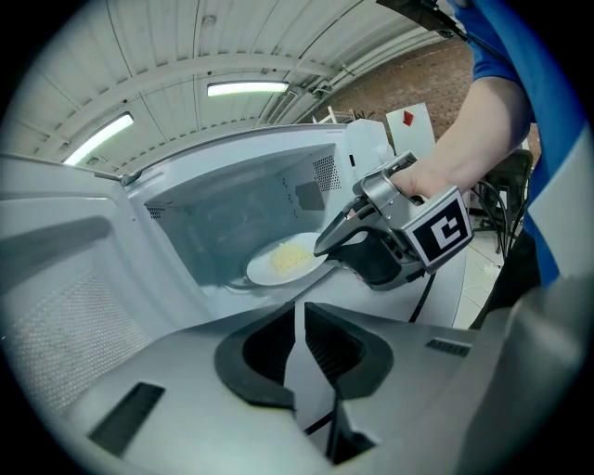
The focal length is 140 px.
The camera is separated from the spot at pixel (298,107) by 241 cm.
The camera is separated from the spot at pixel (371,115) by 173 cm.
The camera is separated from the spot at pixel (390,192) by 13 cm.
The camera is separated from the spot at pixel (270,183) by 42 cm.
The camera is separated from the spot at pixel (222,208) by 36 cm.
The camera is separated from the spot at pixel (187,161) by 11 cm.
